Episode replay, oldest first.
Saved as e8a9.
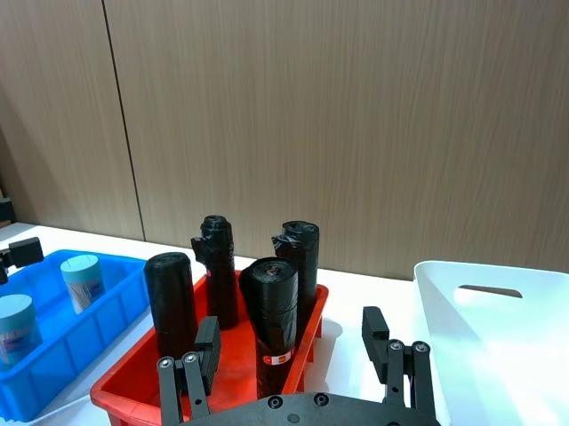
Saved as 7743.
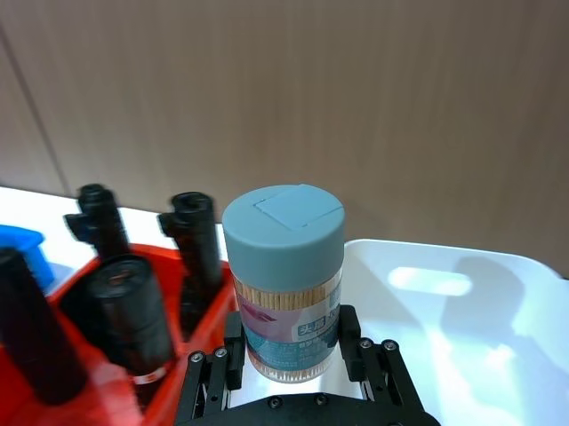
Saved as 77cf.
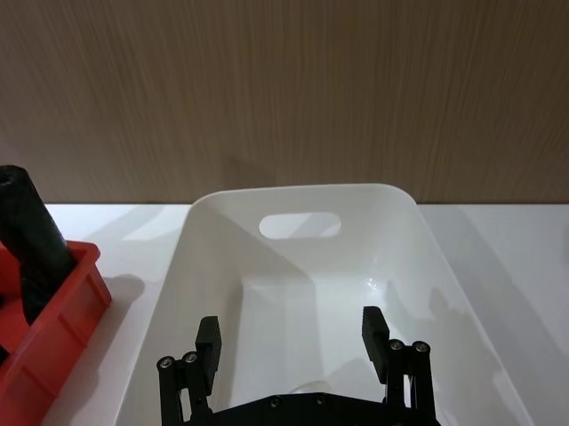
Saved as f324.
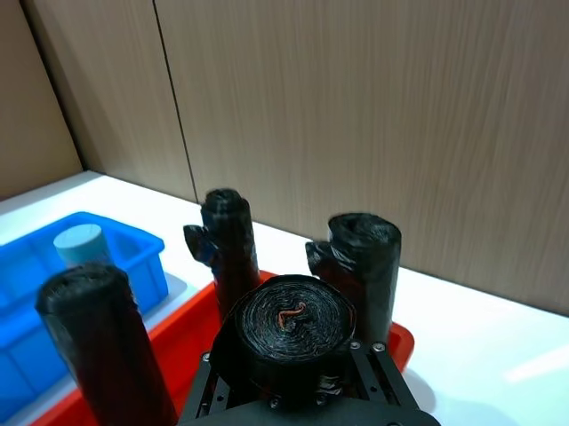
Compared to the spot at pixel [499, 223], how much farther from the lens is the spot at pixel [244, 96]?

4.9 inches

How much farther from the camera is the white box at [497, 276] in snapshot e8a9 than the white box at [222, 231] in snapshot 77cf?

3.4 inches

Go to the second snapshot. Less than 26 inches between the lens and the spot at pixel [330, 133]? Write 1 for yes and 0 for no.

1

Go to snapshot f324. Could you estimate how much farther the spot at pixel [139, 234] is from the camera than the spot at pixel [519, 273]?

2.4 inches

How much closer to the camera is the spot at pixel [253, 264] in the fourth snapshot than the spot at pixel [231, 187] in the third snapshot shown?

8.1 inches

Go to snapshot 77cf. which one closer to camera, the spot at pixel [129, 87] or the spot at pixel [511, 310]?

The spot at pixel [511, 310]

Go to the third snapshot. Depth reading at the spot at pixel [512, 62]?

13.9 inches

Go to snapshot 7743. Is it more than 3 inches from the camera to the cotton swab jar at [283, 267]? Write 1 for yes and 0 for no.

1

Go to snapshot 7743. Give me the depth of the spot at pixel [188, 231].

12.4 inches

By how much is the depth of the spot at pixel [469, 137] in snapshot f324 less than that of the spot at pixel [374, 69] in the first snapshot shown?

7.1 inches

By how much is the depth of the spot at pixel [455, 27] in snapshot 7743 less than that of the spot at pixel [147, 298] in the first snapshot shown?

7.7 inches

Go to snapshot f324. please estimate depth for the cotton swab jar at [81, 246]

14.8 inches

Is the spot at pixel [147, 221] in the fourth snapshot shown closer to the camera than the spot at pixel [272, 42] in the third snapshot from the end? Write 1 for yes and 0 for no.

0

